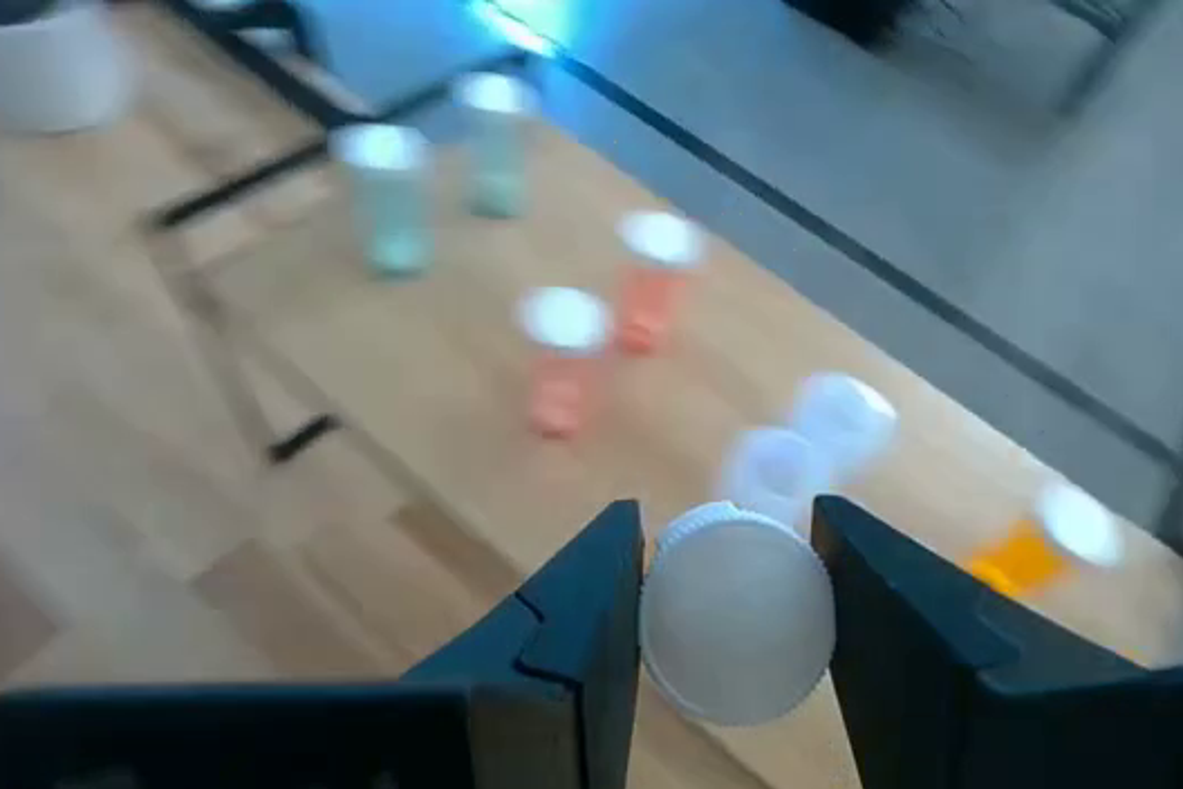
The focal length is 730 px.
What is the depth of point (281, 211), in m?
0.514
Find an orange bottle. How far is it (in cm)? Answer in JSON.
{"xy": [657, 234], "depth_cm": 28.0}
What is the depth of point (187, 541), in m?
0.378
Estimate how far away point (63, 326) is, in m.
0.431
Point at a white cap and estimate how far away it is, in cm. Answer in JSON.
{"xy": [736, 597], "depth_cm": 9.1}
